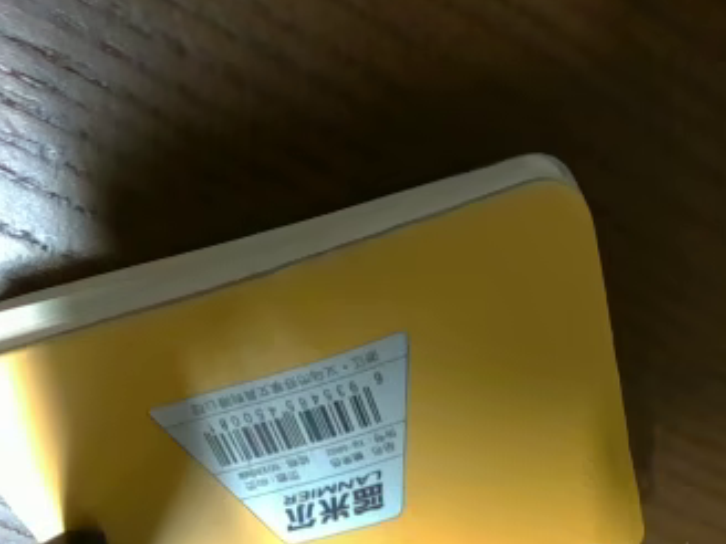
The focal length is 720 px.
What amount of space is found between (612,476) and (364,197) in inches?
1.98

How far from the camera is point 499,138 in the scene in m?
0.09

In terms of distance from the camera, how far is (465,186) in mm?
82

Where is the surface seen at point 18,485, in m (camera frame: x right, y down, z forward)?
(-0.041, 0.026, 0.087)

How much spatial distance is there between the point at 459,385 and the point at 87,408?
0.04 m

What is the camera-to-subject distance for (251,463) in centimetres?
8.7

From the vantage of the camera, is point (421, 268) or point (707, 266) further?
point (707, 266)

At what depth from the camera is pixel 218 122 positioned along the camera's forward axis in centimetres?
8.6

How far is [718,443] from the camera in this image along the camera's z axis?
11.4 cm

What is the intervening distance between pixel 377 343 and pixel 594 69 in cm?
4.3

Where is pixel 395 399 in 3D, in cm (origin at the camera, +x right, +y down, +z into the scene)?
(0.4, 1.5, 8.5)

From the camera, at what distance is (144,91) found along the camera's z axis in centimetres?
8.4

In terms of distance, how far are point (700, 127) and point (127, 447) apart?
0.268 ft

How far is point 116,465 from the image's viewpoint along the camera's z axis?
86 millimetres

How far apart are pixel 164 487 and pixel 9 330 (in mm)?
25

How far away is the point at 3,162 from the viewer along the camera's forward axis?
0.09 meters

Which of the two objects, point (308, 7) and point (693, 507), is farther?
point (693, 507)

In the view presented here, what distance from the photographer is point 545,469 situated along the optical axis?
0.09m

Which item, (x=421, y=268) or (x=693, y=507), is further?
(x=693, y=507)

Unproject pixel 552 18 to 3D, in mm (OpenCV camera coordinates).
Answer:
(22, -30, 84)

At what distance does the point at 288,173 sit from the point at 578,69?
3.7 cm
